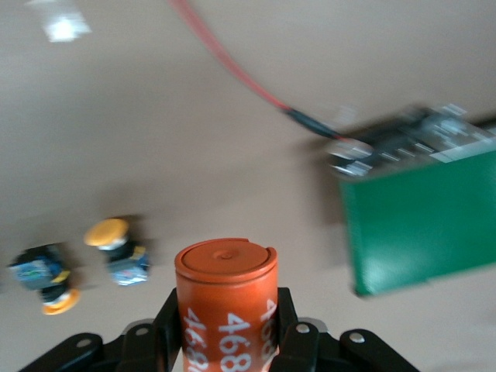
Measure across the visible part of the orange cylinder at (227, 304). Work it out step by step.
Physical size ~ 4.2 cm
Endpoints: (178, 304), (277, 304)
Size in pixels = 277 - 178 = 99 px
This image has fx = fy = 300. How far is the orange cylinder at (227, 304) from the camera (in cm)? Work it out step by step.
Depth = focal length * physical size / size in pixels = 300 * 4.2 / 99 = 12.7 cm
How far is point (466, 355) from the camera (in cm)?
53.0
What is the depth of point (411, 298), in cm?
44.1
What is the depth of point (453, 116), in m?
0.266
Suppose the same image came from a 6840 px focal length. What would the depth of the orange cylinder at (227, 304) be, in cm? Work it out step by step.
Depth = focal length * physical size / size in pixels = 6840 * 4.2 / 99 = 290.2 cm
